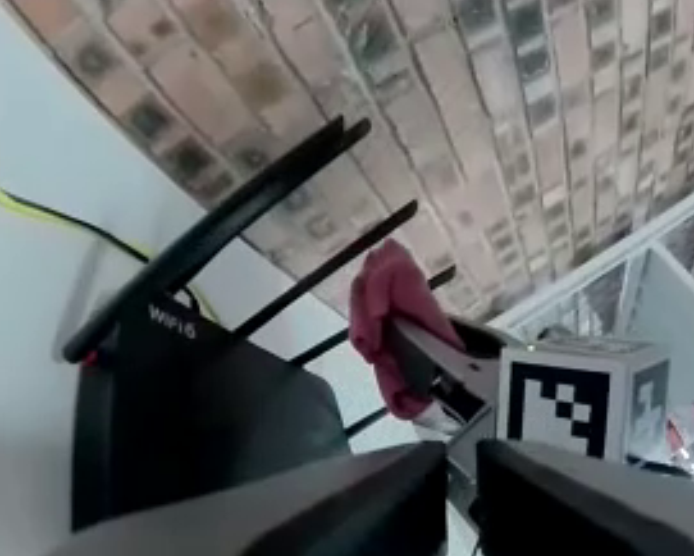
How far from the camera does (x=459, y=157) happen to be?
0.52 meters

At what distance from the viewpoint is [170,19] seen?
32.5 centimetres

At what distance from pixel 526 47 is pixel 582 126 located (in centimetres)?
20.4

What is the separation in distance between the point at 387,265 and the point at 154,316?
167 mm

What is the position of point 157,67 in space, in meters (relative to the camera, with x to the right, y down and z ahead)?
(-0.198, -0.200, 0.357)

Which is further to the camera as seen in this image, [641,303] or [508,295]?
[641,303]

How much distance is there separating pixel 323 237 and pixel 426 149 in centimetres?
19.5

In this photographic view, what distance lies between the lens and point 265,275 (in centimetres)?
55.0

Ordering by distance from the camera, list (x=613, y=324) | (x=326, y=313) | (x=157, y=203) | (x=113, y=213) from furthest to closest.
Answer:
(x=613, y=324) > (x=326, y=313) > (x=157, y=203) > (x=113, y=213)

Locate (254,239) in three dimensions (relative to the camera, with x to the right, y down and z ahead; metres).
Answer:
(-0.128, -0.052, 0.550)

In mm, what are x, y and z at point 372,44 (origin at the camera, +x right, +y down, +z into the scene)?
(17, -252, 382)

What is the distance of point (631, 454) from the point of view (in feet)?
0.49

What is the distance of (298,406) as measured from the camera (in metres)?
0.36

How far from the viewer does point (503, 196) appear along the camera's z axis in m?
0.60

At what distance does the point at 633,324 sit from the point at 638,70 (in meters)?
1.04

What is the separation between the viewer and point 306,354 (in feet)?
1.38

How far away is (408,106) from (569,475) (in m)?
0.46

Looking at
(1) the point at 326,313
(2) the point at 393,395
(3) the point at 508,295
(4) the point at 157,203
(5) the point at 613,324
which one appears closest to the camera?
(2) the point at 393,395

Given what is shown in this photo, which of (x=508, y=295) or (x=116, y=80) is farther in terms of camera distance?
(x=508, y=295)

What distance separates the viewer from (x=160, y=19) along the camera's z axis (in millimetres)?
323

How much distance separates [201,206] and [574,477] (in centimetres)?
49.5

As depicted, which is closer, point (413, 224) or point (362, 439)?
point (362, 439)

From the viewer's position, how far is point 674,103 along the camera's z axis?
515 mm
